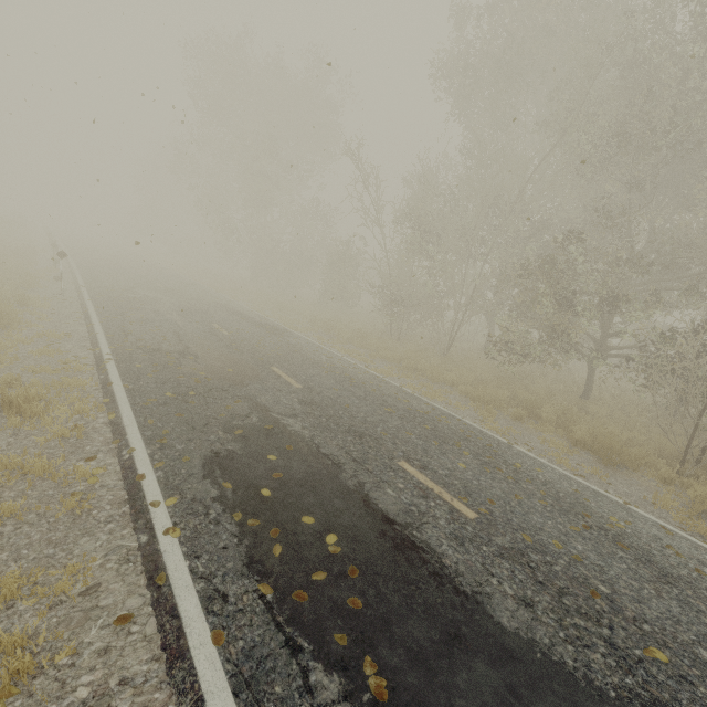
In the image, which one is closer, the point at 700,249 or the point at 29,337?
the point at 29,337

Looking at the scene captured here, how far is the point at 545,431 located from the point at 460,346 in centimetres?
1204

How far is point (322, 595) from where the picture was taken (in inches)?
134

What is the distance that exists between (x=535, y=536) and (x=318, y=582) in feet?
10.4

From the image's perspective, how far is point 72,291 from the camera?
49.3 feet

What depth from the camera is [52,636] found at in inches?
110

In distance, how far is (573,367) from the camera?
21.9m

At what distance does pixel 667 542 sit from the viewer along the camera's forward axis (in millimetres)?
5527

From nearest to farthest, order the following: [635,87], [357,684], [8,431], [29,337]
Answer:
[357,684]
[8,431]
[29,337]
[635,87]

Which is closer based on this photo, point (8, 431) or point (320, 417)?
point (8, 431)

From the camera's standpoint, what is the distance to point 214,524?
403cm

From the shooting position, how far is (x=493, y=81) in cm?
1502

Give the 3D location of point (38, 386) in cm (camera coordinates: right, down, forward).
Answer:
(-587, 61, 658)

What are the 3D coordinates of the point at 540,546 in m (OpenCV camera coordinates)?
(2.48, 2.56, 4.69)

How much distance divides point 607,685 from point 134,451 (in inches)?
232

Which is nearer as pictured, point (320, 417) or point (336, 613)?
point (336, 613)

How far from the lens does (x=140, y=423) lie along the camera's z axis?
580cm

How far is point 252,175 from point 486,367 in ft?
71.4

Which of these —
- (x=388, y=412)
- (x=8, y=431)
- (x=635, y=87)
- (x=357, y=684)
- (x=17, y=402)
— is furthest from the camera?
(x=635, y=87)

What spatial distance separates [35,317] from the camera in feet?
34.4

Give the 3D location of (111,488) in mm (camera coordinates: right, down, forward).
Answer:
(-3041, 1697, 4434)

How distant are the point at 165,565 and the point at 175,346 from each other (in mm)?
7531
